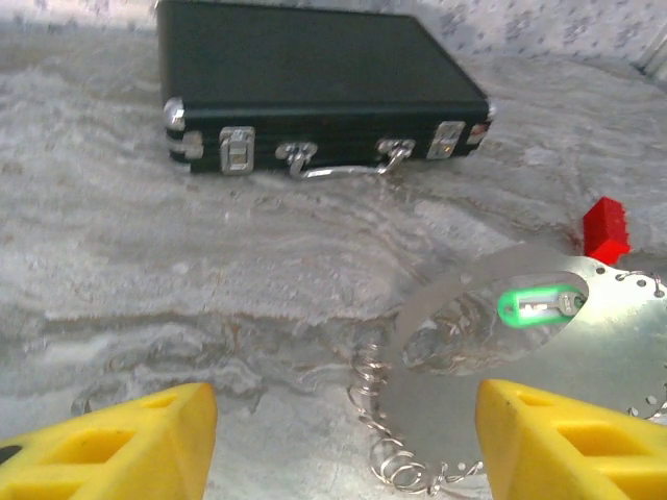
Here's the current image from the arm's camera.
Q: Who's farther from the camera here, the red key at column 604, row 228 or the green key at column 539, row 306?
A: Looks like the red key.
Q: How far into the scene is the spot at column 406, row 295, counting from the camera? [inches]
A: I'd say 12 in.
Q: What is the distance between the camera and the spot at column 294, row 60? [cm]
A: About 37 cm from the camera.
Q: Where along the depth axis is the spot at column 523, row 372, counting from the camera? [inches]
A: 9 in, roughly.
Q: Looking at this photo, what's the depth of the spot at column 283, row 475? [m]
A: 0.23 m, roughly.
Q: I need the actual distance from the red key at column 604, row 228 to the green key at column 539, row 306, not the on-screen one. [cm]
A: roughly 19 cm
